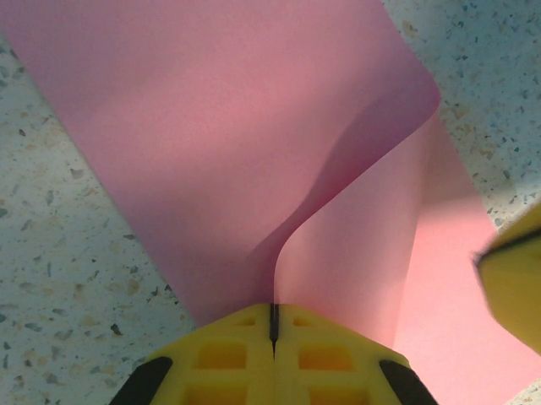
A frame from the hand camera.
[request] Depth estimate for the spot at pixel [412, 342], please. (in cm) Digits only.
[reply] 10.3
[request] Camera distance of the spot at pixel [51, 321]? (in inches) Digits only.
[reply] 3.4
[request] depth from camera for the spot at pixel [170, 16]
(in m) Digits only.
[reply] 0.087
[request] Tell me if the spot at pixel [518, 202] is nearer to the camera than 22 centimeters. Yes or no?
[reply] yes
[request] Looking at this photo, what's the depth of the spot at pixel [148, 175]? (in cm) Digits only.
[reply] 8.8
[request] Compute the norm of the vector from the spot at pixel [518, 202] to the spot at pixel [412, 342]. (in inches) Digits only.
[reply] 2.3
